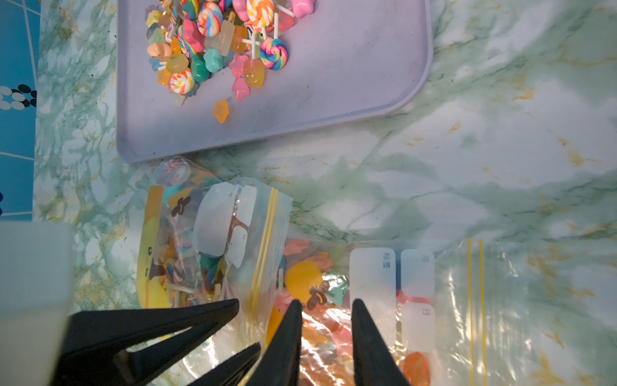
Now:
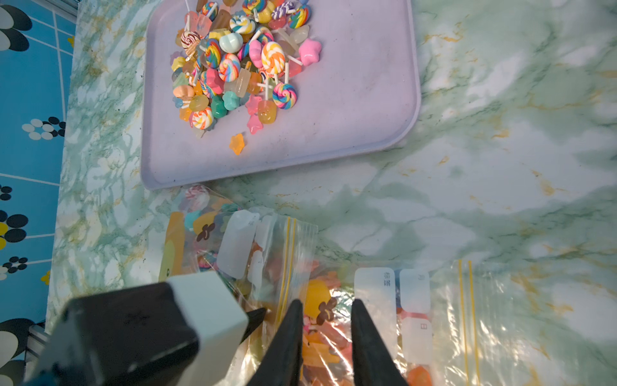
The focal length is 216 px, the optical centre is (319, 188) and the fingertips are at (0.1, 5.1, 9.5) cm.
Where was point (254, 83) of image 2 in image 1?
[239, 39]
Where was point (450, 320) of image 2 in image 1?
[455, 305]
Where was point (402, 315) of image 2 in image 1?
[402, 299]
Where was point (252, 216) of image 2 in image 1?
[232, 188]
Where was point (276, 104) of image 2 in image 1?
[264, 64]
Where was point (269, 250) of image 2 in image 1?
[252, 226]
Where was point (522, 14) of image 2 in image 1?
out of view
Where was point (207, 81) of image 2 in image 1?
[185, 35]
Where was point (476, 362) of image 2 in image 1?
[482, 349]
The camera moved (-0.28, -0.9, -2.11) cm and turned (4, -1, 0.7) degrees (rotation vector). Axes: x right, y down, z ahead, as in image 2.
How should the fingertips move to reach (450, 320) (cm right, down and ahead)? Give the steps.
In image 1: (455, 305)
Lens distortion: small
Without the rotation = (455, 305) rotated by (-4, 1, -0.7) degrees = (468, 325)
Parallax in x = 468 - 450 = 18 px
Pixels from centre = 468 - 319 = 149 px
Depth = (focal length · move right - pixels from centre · move ahead) / parallax = (216 · (-0.28) - 149 · (-2.11)) / 18 = (-60.48 - (-314.39)) / 18 = 253.91 / 18 = 14.1 cm
Right of the camera ≈ 8.5 cm
Down from the camera ≈ 8.0 cm
From the fingertips = (right, down, depth) - fingertips = (8.5, 8.0, 14.1) - (0.1, 5.1, 9.5) = (8.4, 2.9, 4.6) cm
Would the fingertips close on that exact spot? no
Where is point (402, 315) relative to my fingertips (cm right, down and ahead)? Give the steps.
In image 1: (402, 299)
Lens distortion: small
Without the rotation = (402, 299) rotated by (-4, 1, -0.7) degrees = (411, 319)
Parallax in x = 411 - 402 = 9 px, too small to triangulate
Depth ≈ 14.8 cm
Right of the camera ≈ 5.6 cm
Down from the camera ≈ 8.1 cm
From the fingertips = (right, down, depth) - fingertips = (5.6, 8.1, 14.8) - (0.1, 5.1, 9.5) = (5.5, 3.0, 5.3) cm
Would the fingertips close on that exact spot? no
